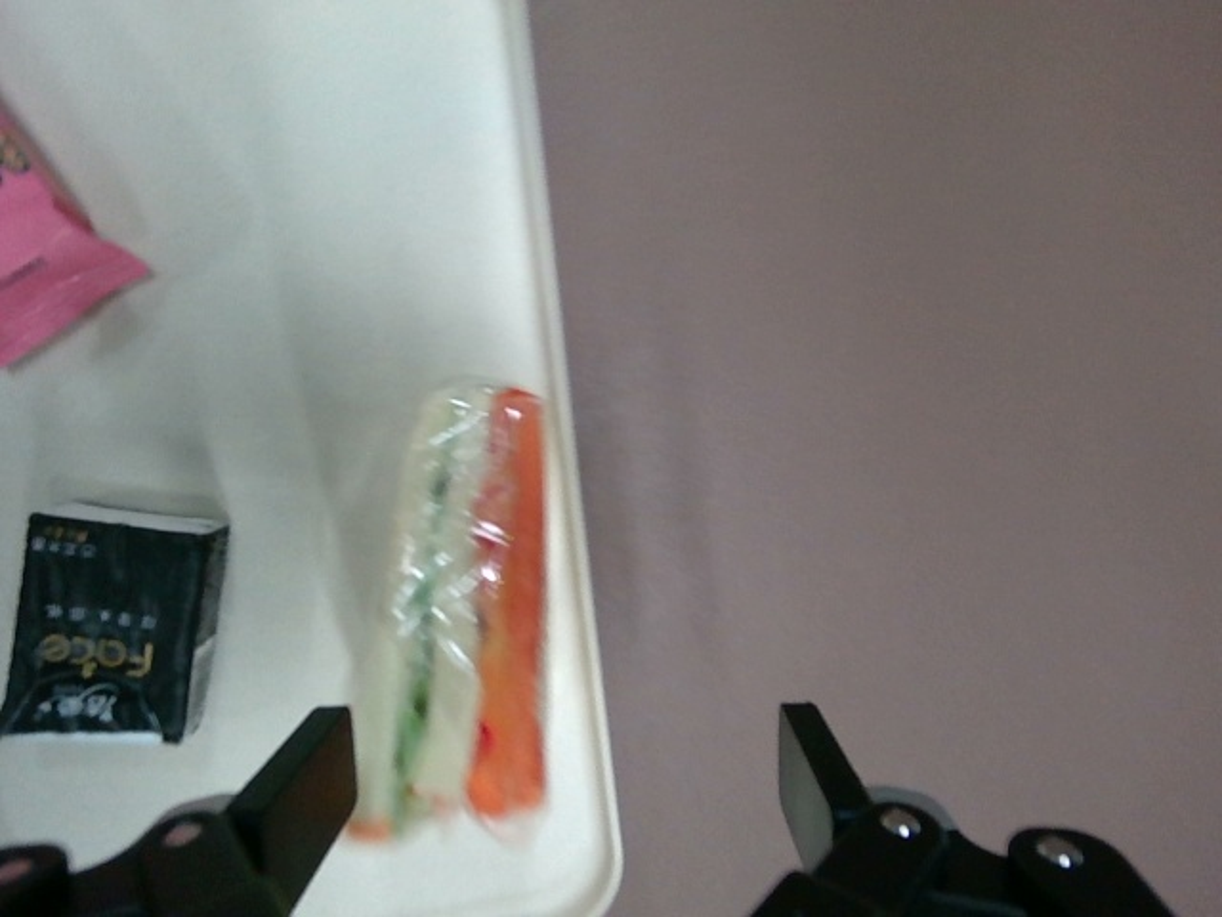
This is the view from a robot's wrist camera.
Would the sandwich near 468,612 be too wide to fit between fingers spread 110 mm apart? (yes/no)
No.
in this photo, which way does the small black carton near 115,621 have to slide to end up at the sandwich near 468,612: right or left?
Right.
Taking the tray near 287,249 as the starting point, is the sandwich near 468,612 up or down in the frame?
Down.
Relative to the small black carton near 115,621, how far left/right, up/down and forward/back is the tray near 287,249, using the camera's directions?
Right by 42 mm; up by 124 mm; forward by 26 mm.
